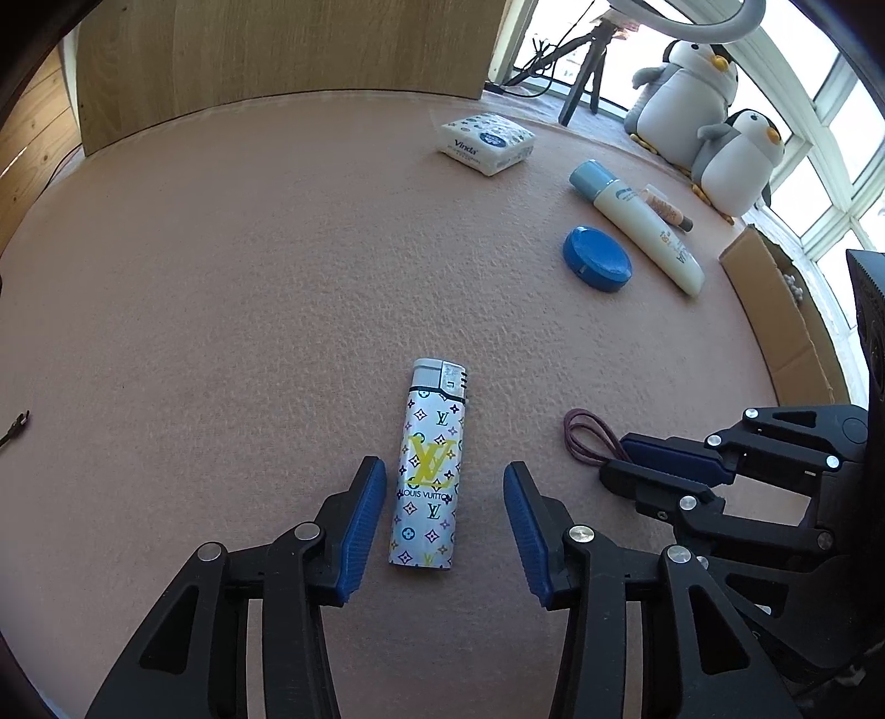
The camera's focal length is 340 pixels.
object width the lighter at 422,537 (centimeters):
2.2
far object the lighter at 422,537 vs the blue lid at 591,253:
blue lid
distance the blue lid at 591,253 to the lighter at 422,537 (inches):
7.4
